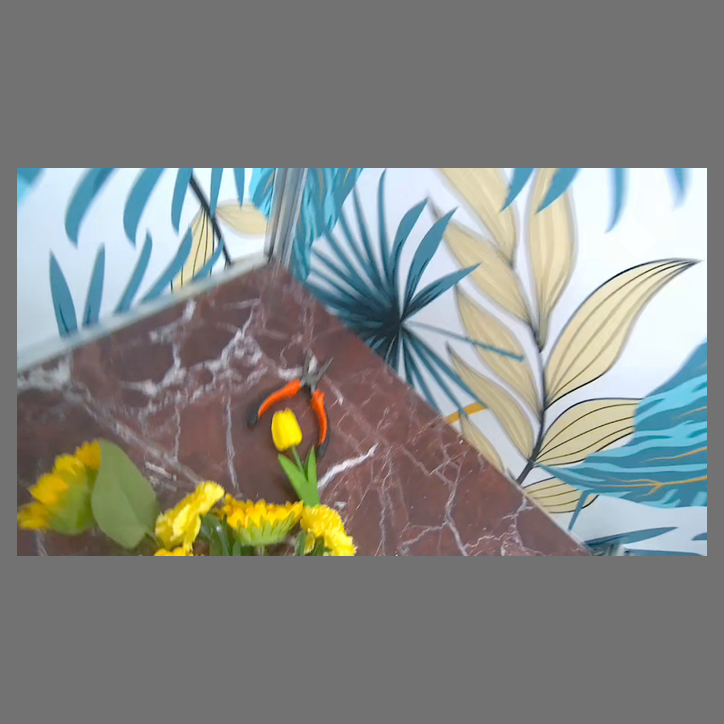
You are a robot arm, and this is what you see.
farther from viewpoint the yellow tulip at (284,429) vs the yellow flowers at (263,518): the yellow tulip
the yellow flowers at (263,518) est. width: 4.4 cm
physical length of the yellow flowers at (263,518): 6.9 cm
